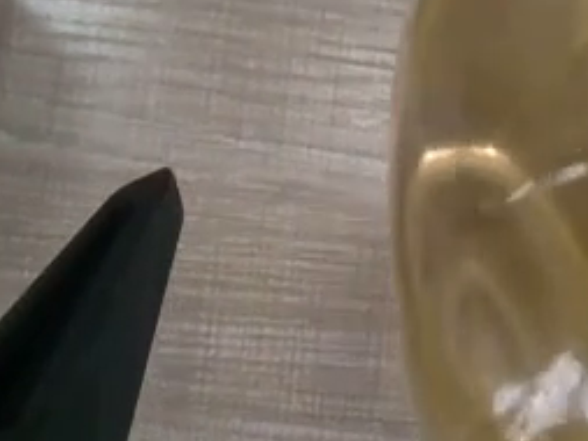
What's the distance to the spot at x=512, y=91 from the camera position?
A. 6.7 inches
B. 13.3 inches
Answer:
A
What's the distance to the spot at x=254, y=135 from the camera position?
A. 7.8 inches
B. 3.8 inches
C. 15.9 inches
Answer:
A
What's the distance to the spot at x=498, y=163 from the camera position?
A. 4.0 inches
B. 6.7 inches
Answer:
B
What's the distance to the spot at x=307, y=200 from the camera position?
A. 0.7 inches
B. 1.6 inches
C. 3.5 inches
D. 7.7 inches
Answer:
D
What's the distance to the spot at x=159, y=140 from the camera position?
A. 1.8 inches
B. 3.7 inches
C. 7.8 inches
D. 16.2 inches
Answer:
C
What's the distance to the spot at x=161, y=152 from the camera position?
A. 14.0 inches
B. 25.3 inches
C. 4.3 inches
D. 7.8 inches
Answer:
D
